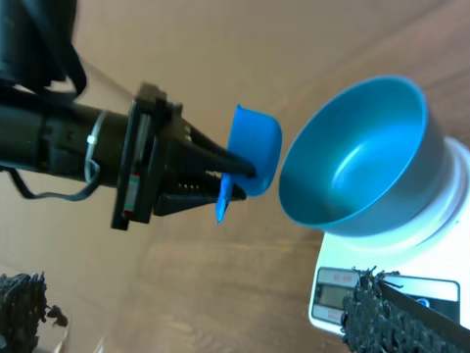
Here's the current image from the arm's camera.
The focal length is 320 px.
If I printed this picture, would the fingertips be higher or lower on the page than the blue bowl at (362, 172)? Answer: In the picture, the fingertips appear lower than the blue bowl at (362, 172).
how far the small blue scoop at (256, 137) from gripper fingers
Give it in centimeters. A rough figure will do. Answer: About 20 centimeters straight-line.
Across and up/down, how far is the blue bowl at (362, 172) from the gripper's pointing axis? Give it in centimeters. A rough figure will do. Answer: Aligning the claw with the blue bowl at (362, 172) in the gripper frame takes 18 centimeters right and 7 centimeters down.
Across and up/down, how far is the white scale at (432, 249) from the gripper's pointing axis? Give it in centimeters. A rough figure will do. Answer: The gripper should go 19 centimeters right and 10 centimeters down.
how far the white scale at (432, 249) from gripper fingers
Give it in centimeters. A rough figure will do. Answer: About 26 centimeters straight-line.
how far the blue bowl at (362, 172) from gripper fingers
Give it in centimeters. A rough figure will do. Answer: About 32 centimeters straight-line.
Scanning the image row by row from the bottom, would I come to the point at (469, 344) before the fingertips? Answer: Yes.
